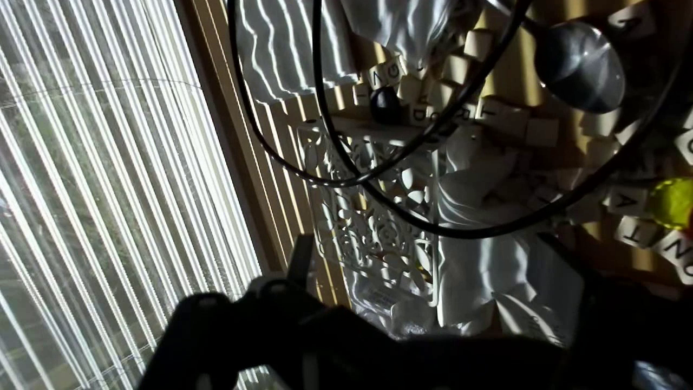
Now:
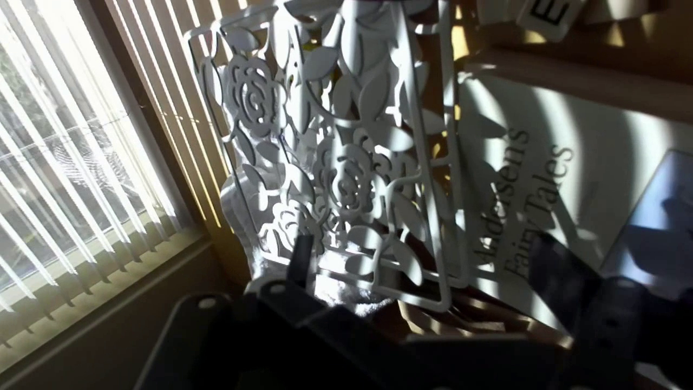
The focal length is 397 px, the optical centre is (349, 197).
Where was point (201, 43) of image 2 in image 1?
[335, 241]
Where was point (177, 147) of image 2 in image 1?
hidden
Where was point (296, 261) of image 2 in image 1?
on the gripper
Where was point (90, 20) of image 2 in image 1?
[247, 222]
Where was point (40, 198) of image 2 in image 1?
hidden
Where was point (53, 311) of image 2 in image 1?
out of view
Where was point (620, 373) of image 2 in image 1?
on the gripper
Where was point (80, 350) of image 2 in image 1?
out of view
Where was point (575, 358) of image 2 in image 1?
on the gripper
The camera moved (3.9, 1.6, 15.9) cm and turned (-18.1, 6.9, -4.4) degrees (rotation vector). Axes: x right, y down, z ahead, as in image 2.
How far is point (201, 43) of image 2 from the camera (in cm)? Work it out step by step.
Match in image 1: (335, 241)
Lens distortion: small
Without the rotation = (335, 241) rotated by (18.1, -6.9, 4.4) degrees = (287, 111)
Disparity in x = 287 − 201 = 86 px
Pixels from centre = 287 − 349 = -62 px
Depth = (focal length × move right − pixels from centre × move ahead) / disparity = (397 × 3.9 − (-62) × 15.9) / 86 = (1548.3 − (-985.8)) / 86 = 2534.1 / 86 = 29.5 cm
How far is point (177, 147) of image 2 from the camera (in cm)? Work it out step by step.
Match in image 1: hidden, so can't triangulate
Depth ≈ 43.9 cm
